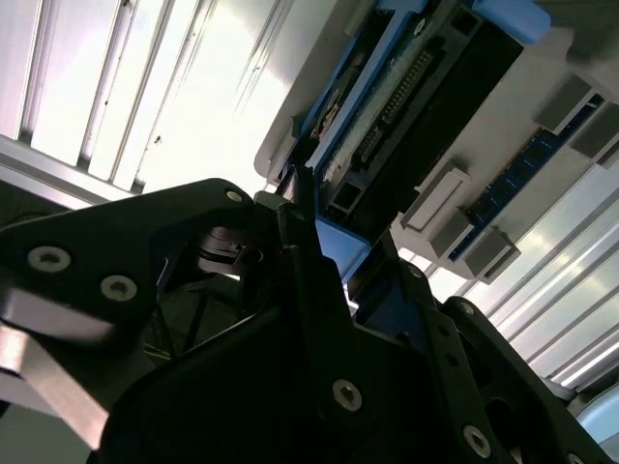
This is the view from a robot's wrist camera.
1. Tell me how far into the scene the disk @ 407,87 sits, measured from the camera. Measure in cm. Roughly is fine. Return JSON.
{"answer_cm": 10}
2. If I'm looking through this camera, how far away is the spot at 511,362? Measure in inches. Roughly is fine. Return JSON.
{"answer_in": 4}
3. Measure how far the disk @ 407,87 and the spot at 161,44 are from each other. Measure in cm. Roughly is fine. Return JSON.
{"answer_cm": 19}
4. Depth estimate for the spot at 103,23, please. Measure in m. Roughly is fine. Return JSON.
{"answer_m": 0.23}
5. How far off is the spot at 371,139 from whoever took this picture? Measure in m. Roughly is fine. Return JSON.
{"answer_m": 0.11}
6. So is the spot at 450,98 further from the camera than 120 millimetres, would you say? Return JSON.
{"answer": false}
